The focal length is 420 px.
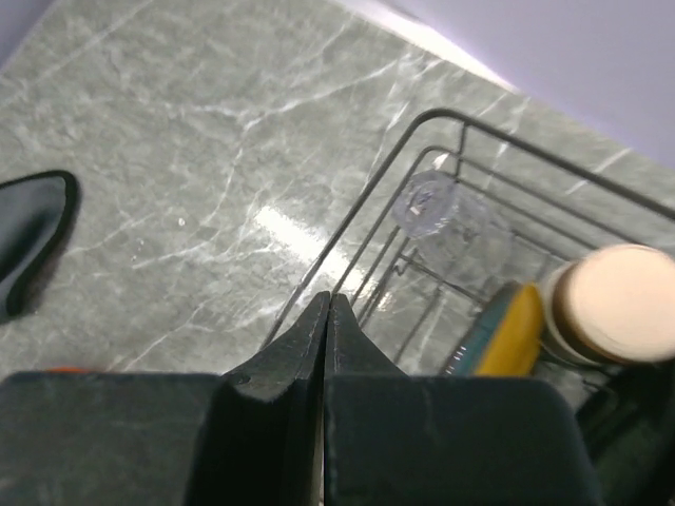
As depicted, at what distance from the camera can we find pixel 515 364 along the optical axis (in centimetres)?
23.7

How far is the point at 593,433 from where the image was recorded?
23.8cm

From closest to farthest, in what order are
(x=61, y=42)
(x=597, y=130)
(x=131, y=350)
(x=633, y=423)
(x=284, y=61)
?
(x=633, y=423) < (x=597, y=130) < (x=131, y=350) < (x=284, y=61) < (x=61, y=42)

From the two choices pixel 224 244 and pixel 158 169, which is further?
pixel 158 169

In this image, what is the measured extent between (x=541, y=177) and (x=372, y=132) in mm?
154

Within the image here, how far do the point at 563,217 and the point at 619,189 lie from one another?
4.7cm

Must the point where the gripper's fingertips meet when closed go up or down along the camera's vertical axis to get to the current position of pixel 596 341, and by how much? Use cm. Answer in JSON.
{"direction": "down", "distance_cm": 3.1}

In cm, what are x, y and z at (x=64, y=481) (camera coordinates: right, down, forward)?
(-2.0, 1.6, 2.9)

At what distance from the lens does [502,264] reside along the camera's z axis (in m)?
0.339

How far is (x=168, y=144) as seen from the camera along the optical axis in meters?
0.429

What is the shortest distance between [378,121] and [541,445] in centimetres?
38.4

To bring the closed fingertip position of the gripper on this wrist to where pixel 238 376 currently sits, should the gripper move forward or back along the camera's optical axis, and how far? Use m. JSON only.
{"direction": "back", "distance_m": 0.076}

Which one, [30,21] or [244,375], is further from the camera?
[30,21]

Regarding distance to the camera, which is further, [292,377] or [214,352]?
[214,352]

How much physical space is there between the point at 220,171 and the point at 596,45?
33.2cm

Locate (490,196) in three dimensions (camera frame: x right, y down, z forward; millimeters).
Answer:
(125, -46, 354)

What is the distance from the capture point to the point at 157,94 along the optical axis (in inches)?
17.49

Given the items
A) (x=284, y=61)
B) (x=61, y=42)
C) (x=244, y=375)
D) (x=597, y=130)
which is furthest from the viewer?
(x=61, y=42)

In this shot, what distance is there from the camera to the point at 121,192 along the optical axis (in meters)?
0.428

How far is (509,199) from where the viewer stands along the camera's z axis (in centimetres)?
35.2

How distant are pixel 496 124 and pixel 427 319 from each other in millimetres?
183

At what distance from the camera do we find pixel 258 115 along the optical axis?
0.415 m

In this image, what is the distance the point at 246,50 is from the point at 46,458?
47.0 centimetres

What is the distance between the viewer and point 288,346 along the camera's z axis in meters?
0.093

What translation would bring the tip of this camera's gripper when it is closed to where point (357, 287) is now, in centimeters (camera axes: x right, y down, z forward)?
(1.5, 1.3, 21.3)

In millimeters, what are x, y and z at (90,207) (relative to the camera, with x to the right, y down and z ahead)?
(-268, -46, 432)

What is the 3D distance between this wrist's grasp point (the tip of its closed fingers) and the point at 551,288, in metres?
0.183
